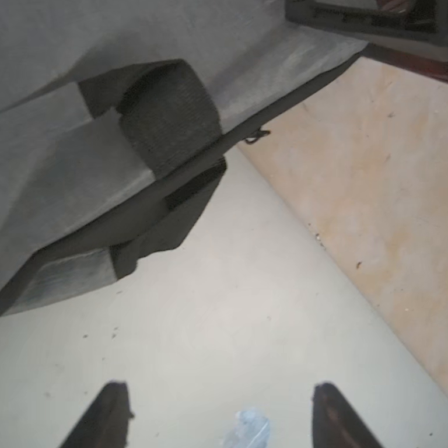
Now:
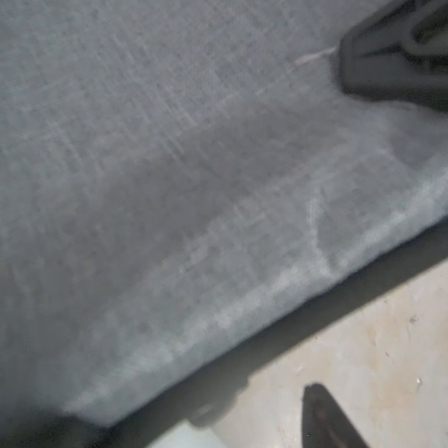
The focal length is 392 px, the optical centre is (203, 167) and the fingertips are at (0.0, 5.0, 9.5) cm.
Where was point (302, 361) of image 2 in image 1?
[308, 134]
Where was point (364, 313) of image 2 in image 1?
[356, 107]
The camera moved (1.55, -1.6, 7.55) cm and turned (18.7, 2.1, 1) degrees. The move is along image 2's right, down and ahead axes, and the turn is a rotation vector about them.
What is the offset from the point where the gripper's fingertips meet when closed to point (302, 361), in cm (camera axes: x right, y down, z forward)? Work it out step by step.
Same point in image 1: (308, 134)
Lens distortion: small, but non-square pixels can throw off triangulation
Depth ≈ 16.0 cm
Right of the camera ≈ 4.0 cm
Down from the camera ≈ 7.4 cm
From the fingertips = (right, down, depth) − fingertips = (4.0, 7.4, 16.0) − (0.0, 5.0, 9.5) = (4.0, 2.4, 6.5) cm
Is that point where the fingertips would close? no
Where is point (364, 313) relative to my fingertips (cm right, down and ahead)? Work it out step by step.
Same point in image 1: (356, 107)
Lens distortion: small, but non-square pixels can throw off triangulation
Depth ≈ 17.8 cm
Right of the camera ≈ 7.3 cm
Down from the camera ≈ 6.2 cm
From the fingertips = (right, down, depth) − fingertips = (7.3, 6.2, 17.8) − (0.0, 5.0, 9.5) = (7.3, 1.2, 8.3) cm
Is that point where the fingertips would close? no
